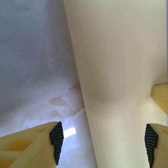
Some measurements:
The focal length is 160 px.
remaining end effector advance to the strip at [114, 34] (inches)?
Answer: ~2.0 inches
